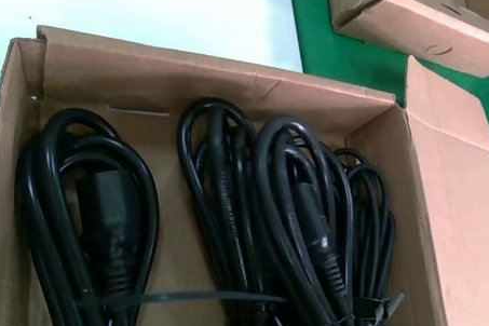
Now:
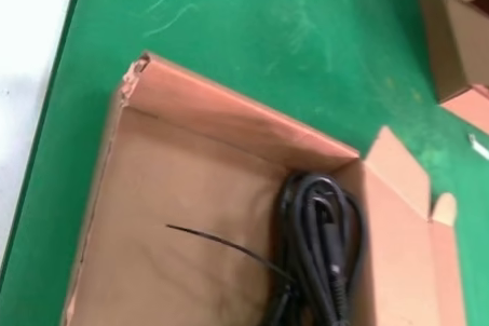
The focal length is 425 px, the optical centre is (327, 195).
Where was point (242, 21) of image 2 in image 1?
out of view
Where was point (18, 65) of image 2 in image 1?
out of view
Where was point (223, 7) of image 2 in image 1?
out of view
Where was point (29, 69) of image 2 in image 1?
out of view
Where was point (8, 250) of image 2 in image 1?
out of view
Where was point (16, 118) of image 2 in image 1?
out of view
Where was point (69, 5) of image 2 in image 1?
out of view
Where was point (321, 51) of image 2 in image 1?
out of view
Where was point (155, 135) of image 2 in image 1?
out of view
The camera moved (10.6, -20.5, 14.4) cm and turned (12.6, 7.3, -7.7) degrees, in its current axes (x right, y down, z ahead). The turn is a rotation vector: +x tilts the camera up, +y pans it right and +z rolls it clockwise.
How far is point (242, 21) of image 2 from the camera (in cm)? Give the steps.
Same point in image 1: out of view, so can't triangulate
Depth by eye ≈ 36.5 cm
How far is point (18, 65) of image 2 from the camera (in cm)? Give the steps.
Same point in image 1: out of view, so can't triangulate
Depth by eye ≈ 23.9 cm
